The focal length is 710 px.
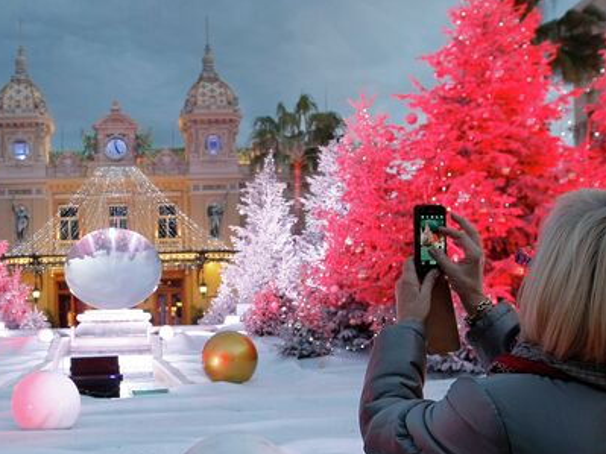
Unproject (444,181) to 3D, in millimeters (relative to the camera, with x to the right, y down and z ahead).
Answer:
(2499, -795, 13370)

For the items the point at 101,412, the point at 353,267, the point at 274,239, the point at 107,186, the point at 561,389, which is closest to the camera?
the point at 561,389

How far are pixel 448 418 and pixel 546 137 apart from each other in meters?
12.8

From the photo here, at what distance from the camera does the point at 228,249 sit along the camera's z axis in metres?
37.8

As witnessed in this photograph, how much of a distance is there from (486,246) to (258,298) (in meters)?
9.30

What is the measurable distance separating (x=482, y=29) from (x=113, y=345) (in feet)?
31.5

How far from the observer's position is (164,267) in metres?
40.5

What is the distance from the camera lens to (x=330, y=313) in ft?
54.9

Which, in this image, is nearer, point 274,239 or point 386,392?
point 386,392

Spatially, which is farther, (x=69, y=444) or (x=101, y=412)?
(x=101, y=412)

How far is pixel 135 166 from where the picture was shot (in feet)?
134

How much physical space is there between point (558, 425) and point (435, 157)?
1252 centimetres

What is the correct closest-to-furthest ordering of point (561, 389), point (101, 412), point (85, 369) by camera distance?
point (561, 389), point (101, 412), point (85, 369)

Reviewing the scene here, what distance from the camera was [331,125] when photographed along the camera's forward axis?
42054mm

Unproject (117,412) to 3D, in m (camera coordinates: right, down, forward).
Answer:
(-2.38, 2.39, 8.73)

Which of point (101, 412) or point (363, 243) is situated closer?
point (101, 412)

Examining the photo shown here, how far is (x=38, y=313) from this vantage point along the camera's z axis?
31210 mm

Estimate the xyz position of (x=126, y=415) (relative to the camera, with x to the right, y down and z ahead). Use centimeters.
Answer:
(-221, 237, 853)

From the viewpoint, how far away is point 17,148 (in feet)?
137

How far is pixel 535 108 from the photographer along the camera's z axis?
13.4 metres

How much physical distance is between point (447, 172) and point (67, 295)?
32674mm

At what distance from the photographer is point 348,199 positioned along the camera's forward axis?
15.1 meters

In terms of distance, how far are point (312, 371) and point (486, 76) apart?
6.30m
